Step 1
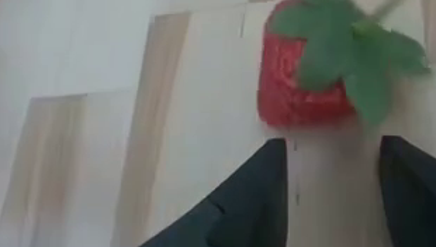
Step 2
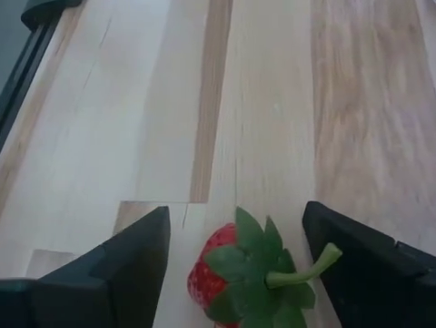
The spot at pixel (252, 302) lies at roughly 91 mm from the camera.
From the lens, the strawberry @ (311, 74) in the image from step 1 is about 104 mm away.
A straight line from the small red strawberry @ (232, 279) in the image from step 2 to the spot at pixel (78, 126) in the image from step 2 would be 115 mm long.
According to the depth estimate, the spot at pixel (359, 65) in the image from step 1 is 106 mm from the camera.
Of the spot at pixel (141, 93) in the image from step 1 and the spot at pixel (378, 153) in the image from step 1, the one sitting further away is the spot at pixel (141, 93) in the image from step 1.
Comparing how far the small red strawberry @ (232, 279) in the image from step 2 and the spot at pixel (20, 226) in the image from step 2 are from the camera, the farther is the spot at pixel (20, 226) in the image from step 2.
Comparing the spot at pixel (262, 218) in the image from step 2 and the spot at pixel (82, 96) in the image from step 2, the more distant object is the spot at pixel (82, 96) in the image from step 2.
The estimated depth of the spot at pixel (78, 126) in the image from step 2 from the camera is 155 mm.
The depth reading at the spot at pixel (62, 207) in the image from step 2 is 138 mm.
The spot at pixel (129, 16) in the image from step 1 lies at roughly 161 mm from the camera.
